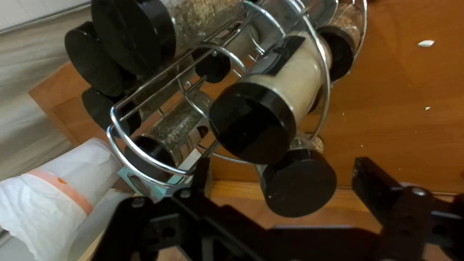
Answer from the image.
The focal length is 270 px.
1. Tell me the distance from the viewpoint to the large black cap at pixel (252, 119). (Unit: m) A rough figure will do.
Roughly 0.13 m from the viewpoint.
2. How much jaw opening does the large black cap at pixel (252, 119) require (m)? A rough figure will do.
0.04 m wide.
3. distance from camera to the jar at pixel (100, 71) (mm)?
Somewhere near 154 mm.
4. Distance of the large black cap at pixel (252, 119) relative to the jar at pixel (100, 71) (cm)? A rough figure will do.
9 cm or so.
